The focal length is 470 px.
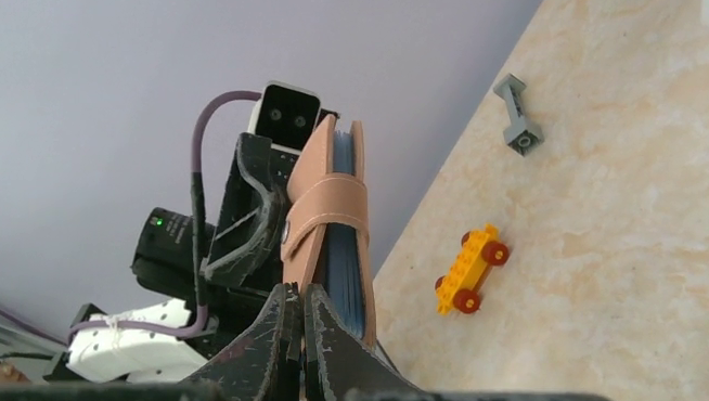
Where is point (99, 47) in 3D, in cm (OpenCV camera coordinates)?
(-36.5, -22.0, 65.0)

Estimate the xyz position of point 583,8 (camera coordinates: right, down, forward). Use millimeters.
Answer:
(303, -255, 663)

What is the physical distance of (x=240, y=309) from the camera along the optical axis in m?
0.374

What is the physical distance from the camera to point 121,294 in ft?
2.422

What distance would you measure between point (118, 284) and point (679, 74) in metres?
0.784

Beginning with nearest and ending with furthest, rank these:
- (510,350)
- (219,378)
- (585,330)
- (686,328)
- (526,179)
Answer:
(219,378), (686,328), (585,330), (510,350), (526,179)

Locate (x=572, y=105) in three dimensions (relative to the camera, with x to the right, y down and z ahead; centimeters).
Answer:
(25.7, -11.2, 58.4)

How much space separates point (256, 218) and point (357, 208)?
0.106 metres

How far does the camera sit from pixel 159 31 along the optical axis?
669 mm

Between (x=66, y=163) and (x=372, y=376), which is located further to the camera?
(x=66, y=163)

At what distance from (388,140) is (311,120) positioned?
0.475m

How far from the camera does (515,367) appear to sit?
1.515 ft

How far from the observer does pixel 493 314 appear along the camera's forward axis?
0.520 meters

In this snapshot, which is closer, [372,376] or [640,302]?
[372,376]

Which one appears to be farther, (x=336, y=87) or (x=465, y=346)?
(x=336, y=87)

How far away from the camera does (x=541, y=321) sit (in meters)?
0.464

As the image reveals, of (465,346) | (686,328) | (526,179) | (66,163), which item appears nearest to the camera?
(686,328)

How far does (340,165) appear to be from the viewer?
0.621 ft

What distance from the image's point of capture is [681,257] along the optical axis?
0.385 meters

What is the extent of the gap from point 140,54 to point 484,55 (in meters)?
0.549

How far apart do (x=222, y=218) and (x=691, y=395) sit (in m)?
0.337

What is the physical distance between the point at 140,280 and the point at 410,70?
57.6 centimetres

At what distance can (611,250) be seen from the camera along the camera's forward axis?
43.9cm
